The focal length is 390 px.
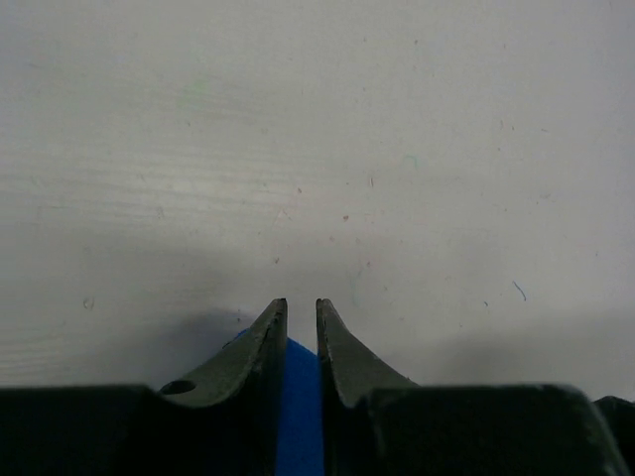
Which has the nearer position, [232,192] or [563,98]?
[232,192]

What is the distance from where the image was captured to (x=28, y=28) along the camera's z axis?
0.149 metres

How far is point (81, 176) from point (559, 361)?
38.6cm

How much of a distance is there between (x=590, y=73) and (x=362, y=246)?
33.6cm

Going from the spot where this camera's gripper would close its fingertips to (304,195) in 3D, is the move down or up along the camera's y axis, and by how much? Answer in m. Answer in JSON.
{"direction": "up", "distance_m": 0.049}

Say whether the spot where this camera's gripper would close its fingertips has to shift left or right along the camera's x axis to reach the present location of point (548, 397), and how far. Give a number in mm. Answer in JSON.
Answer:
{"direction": "right", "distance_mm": 28}

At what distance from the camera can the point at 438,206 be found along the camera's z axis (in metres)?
0.266

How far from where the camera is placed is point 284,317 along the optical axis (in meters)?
0.131

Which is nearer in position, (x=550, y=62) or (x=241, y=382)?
(x=241, y=382)

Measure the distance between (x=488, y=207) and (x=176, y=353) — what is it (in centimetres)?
24.0

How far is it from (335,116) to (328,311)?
0.136m

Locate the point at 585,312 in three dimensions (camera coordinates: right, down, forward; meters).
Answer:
(0.253, 0.069, 0.370)

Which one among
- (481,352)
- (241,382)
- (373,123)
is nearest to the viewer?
(241,382)

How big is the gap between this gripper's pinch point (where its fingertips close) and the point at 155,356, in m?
0.075

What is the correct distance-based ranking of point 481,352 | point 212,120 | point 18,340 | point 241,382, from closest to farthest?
1. point 241,382
2. point 18,340
3. point 212,120
4. point 481,352

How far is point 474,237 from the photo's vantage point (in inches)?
11.24

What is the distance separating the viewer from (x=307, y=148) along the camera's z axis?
8.39 inches

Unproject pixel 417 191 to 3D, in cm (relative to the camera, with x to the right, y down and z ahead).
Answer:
(6.2, -3.3, 25.6)

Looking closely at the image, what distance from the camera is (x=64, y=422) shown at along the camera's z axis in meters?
0.031

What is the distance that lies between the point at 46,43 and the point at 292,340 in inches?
6.60

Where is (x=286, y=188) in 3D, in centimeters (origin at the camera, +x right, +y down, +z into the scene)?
(-2.0, -2.8, 20.6)

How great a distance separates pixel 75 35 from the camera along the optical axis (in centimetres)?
15.8

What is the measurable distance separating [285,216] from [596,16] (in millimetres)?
416

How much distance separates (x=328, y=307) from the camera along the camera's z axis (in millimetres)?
133

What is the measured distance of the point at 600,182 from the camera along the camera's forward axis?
0.391m

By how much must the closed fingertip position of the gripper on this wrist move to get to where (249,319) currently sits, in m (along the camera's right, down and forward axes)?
(-0.029, 0.015, 0.046)

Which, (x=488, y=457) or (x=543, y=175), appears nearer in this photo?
(x=488, y=457)
